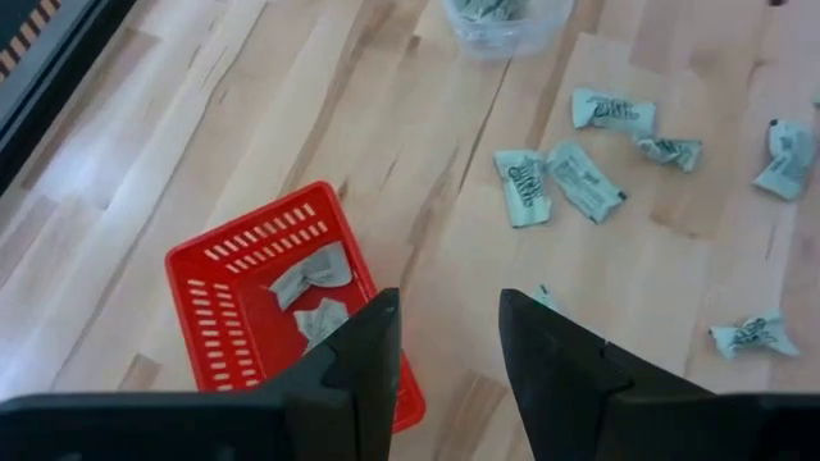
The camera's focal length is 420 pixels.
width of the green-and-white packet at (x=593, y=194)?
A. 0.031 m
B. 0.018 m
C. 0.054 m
A. 0.031 m
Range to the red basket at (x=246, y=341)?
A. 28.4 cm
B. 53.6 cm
A. 28.4 cm
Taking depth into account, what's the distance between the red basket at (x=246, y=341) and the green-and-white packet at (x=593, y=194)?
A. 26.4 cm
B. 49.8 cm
A. 26.4 cm
